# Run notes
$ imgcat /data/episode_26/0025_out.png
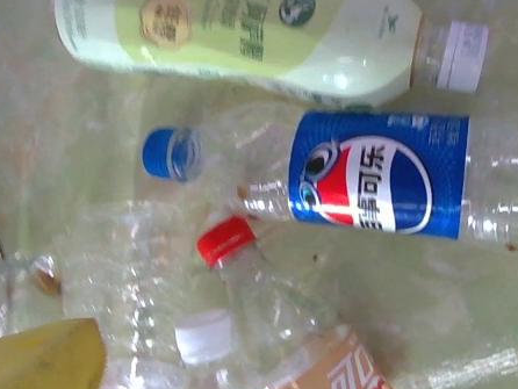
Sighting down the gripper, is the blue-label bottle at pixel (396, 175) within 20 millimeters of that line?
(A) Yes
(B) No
B
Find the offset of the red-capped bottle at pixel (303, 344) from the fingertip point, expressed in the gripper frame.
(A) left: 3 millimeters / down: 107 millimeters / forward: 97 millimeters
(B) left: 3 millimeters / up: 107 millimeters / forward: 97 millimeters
A
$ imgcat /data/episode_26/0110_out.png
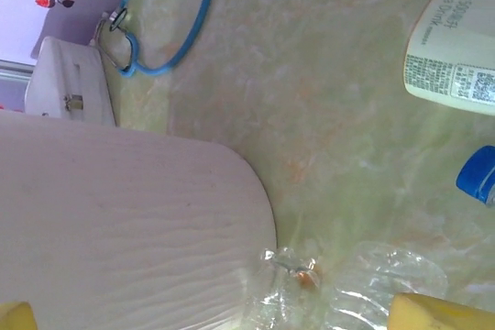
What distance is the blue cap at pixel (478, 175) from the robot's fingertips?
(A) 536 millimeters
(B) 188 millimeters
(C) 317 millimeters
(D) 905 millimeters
B
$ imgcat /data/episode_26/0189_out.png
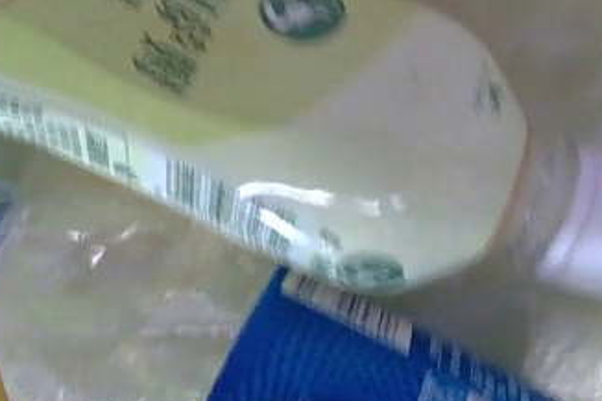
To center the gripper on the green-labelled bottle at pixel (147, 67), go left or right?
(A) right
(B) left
B
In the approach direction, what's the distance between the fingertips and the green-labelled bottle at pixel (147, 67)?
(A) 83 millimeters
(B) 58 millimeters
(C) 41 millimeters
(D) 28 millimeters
B
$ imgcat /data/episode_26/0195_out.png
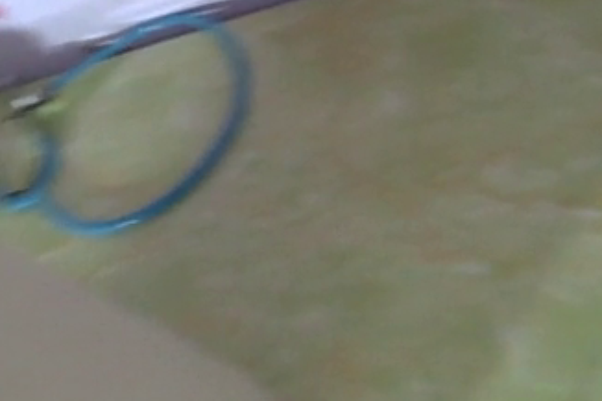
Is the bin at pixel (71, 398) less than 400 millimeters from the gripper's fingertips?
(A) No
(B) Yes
B
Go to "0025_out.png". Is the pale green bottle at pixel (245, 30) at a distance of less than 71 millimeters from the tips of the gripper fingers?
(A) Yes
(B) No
B
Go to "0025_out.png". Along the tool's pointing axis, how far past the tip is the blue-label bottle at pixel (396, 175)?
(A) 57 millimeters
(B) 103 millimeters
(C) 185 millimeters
B
